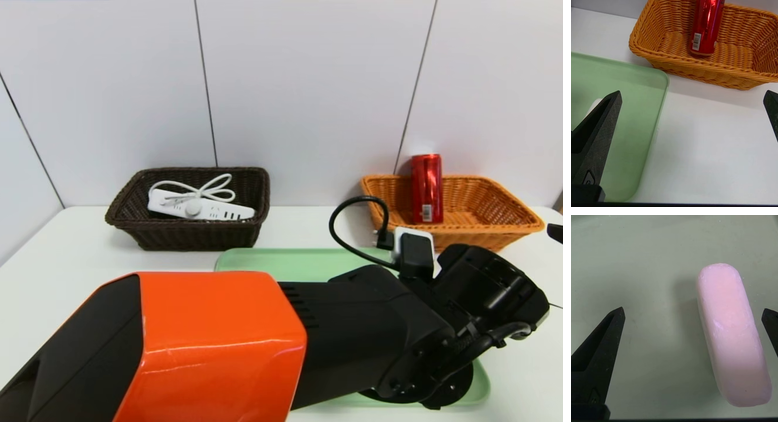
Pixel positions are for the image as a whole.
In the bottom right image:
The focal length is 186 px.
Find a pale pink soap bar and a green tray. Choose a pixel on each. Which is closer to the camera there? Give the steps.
Pale pink soap bar: at (731, 330), depth ≈ 10.6 cm
Green tray: at (582, 273), depth ≈ 18.4 cm
Compare the depths: 10.6 < 18.4
Closer: pale pink soap bar
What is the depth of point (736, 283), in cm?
11.2
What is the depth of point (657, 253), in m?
0.18
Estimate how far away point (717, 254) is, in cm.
17.9
